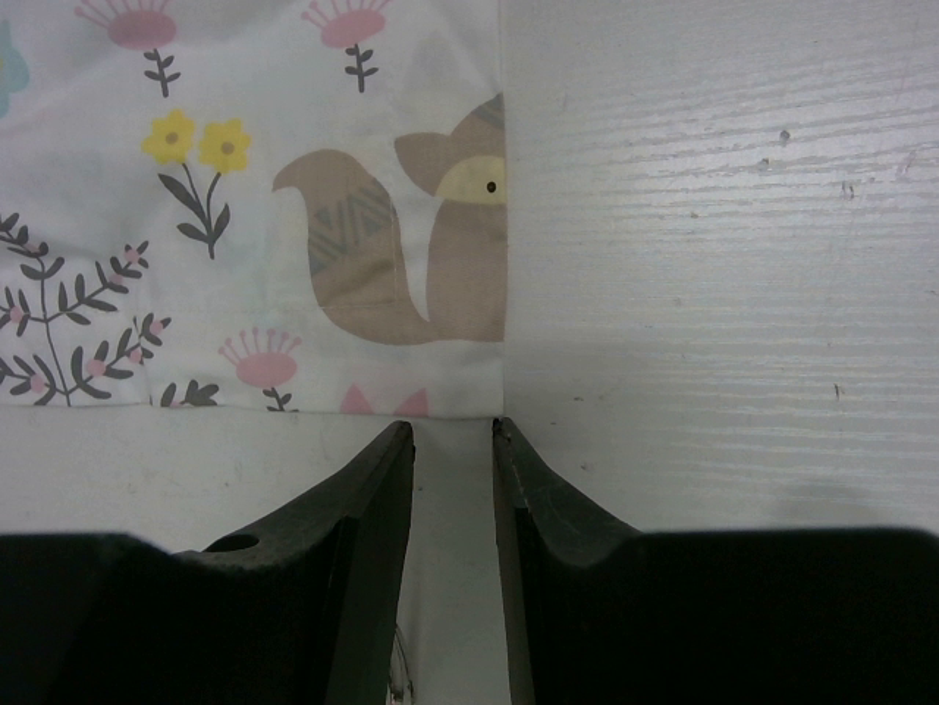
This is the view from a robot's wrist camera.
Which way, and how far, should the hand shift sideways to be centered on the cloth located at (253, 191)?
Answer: Around 5.4 cm left.
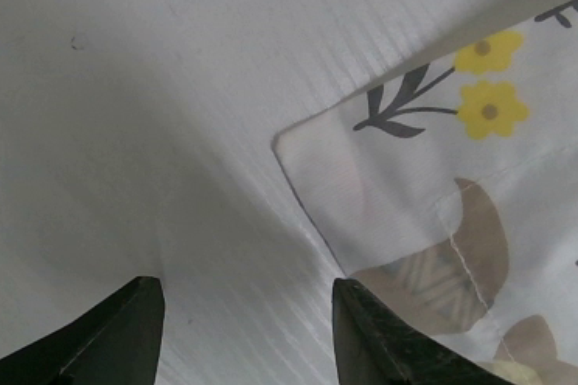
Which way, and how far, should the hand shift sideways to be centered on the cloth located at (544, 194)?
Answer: Around 8.0 cm right.
